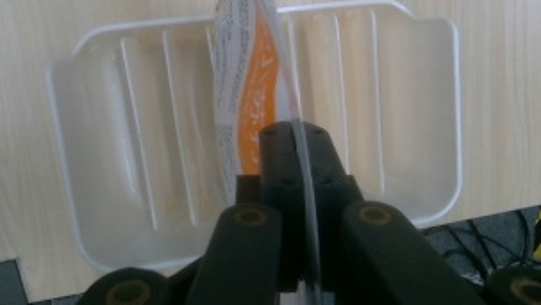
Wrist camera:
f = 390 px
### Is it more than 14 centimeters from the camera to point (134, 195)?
Yep.

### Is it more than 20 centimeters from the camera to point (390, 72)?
Yep.

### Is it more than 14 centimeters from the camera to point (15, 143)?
Yep.

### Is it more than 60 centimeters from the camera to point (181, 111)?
Nope.

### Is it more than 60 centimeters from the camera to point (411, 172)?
Nope.

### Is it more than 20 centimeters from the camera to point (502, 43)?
Yep.

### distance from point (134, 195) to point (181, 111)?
7.7 centimeters.

